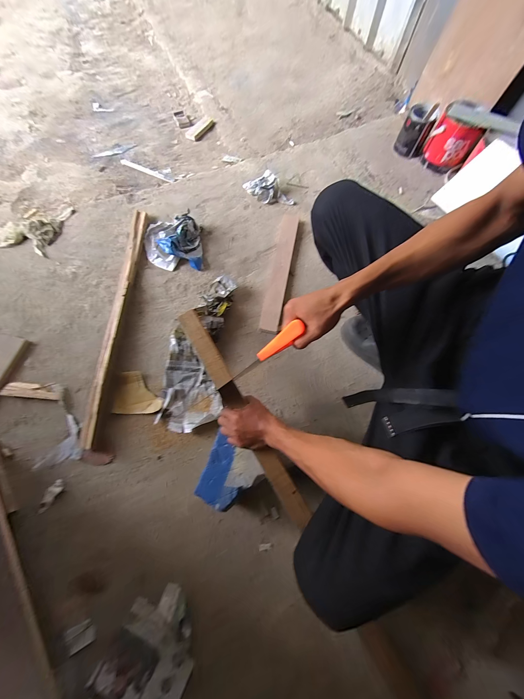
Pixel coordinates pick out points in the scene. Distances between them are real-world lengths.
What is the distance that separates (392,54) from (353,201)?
1.595 m

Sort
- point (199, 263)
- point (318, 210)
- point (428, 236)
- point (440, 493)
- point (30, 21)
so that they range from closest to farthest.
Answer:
point (440, 493)
point (428, 236)
point (318, 210)
point (199, 263)
point (30, 21)

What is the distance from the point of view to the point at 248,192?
2.930 feet

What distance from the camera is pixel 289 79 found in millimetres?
1302

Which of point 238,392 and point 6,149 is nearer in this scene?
point 238,392

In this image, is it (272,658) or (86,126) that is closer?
(272,658)

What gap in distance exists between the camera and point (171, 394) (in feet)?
2.104

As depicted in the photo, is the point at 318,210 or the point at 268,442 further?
the point at 318,210

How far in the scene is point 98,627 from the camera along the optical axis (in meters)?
0.492

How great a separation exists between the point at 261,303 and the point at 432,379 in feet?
1.654

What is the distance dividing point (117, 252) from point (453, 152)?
4.276 ft

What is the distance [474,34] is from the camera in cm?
84.4

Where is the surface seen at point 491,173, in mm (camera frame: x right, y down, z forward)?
(785, -601, 806)

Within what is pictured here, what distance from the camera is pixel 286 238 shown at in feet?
2.766

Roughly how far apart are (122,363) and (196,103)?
136.7cm

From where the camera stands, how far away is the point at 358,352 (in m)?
0.695

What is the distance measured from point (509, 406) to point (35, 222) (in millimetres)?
1247

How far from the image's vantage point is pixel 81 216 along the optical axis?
86.0 centimetres

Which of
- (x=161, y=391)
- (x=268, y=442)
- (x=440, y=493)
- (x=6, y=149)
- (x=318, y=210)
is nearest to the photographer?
(x=440, y=493)

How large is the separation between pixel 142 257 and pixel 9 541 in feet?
2.679

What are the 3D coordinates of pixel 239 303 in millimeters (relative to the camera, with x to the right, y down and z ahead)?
(-71, -146, 756)

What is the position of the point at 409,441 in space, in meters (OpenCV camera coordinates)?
(0.224, 0.141, 0.359)

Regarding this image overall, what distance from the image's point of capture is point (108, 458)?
60.0 centimetres
